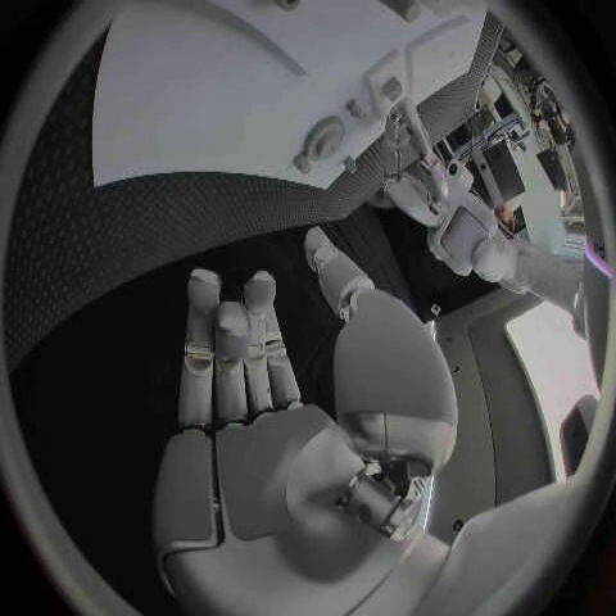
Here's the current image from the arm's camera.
checking depth order, the spot at pixel 232,213 or the spot at pixel 198,221 nearer the camera? Answer: The spot at pixel 198,221 is closest.
Distance between the spot at pixel 266,214 and the spot at pixel 280,140 please Answer: The distance is about 153 mm.
Depth reading at the spot at pixel 330,162? Answer: That's 266 mm.
The spot at pixel 266,214 further away than the spot at pixel 358,186? Answer: Nope.
What's the distance from my viewpoint to the spot at pixel 286,173? Answer: I'd say 229 mm.
Find the distance between the spot at pixel 280,140 and the camera. Answer: The depth is 161 mm.
